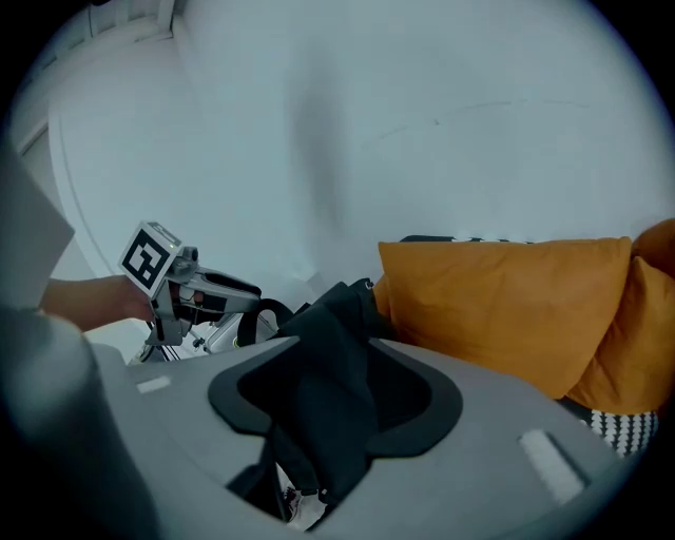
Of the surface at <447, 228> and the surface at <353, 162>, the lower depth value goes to the surface at <447, 228>.
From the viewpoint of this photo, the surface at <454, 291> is 0.25 m away.
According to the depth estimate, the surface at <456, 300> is 0.25 m from the camera.
